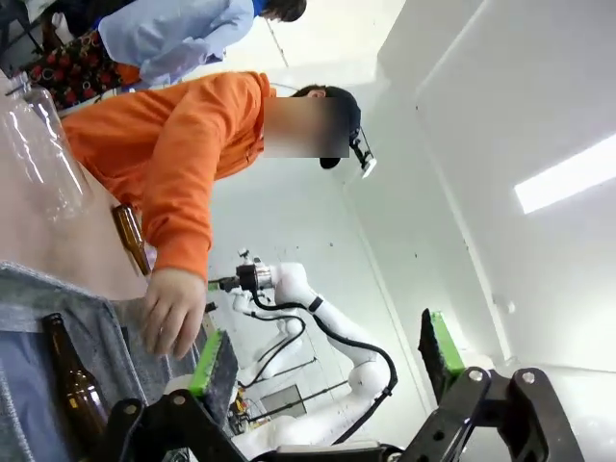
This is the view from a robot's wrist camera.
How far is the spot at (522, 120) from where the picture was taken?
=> 1.56 m
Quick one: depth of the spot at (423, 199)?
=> 2.65 m
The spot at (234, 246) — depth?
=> 3.70 m
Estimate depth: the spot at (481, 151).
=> 1.93 m
